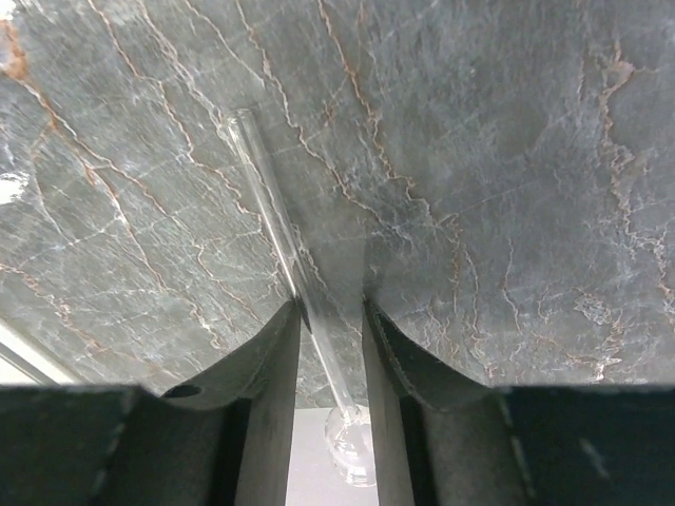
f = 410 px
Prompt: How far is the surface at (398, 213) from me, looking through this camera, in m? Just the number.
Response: 0.119

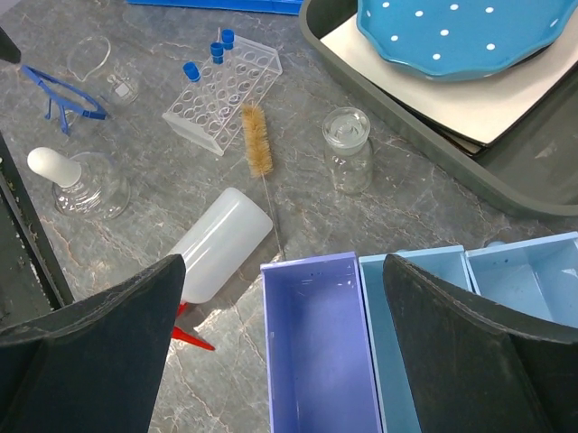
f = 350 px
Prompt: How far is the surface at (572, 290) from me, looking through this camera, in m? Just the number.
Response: 0.250

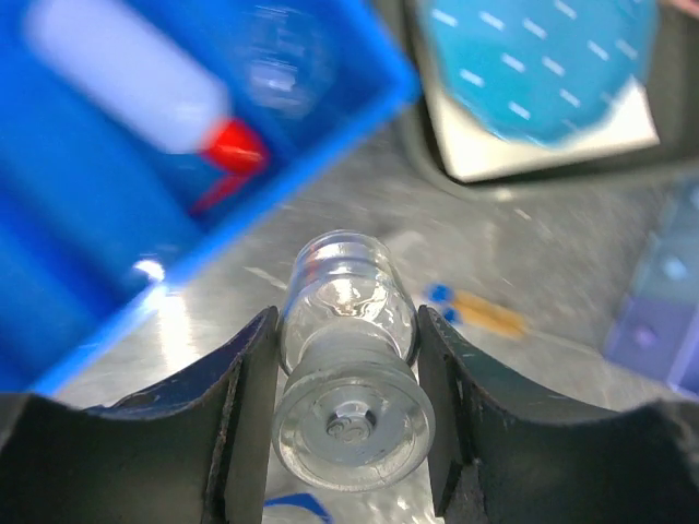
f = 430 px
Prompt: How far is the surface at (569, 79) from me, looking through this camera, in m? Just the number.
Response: 0.348

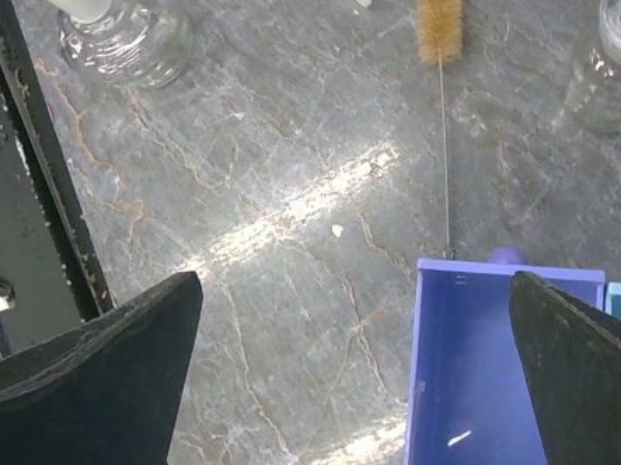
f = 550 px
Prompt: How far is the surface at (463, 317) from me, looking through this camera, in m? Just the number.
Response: 0.284

